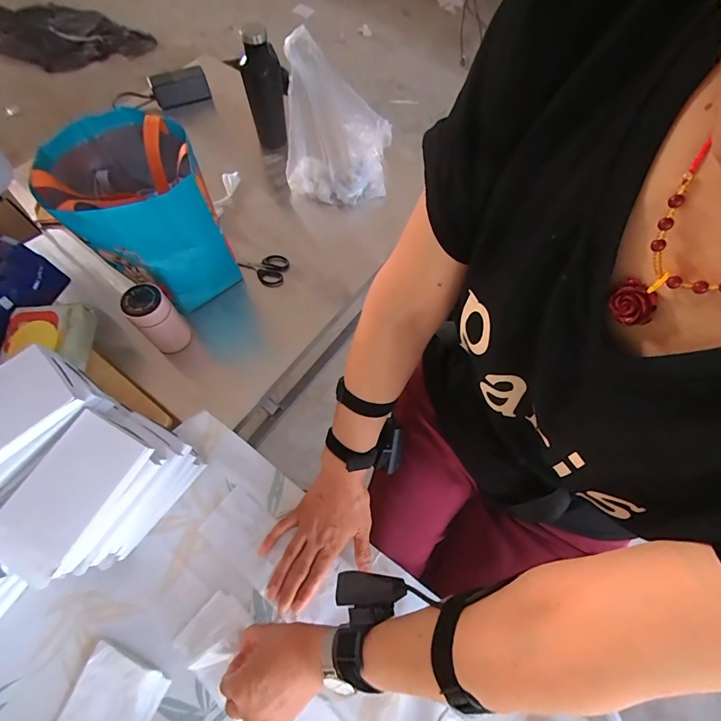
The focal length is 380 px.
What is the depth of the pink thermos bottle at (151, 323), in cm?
62.3
